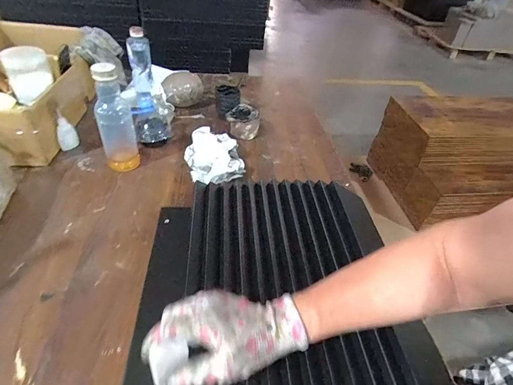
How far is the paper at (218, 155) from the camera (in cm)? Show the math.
Endpoints: (184, 159), (243, 160)
True span ≈ 12.8 cm
Span in the image = √((243 − 184)² + (160 − 159)²) = 59 px
Focal length ≈ 320 px
Depth = focal length × true span / span in the image = 320 × 12.8 / 59 = 69.4 cm
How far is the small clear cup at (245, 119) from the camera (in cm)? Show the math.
Endpoints: (242, 102), (243, 140)
True span ≈ 9.4 cm
Span in the image = √((243 − 242)² + (140 − 102)²) = 38 px
Depth = focal length × true span / span in the image = 320 × 9.4 / 38 = 79.2 cm
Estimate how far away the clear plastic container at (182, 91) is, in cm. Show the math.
Endpoints: (162, 87), (203, 87)
True span ≈ 11.5 cm
Span in the image = 203 − 162 = 41 px
Depth = focal length × true span / span in the image = 320 × 11.5 / 41 = 89.8 cm
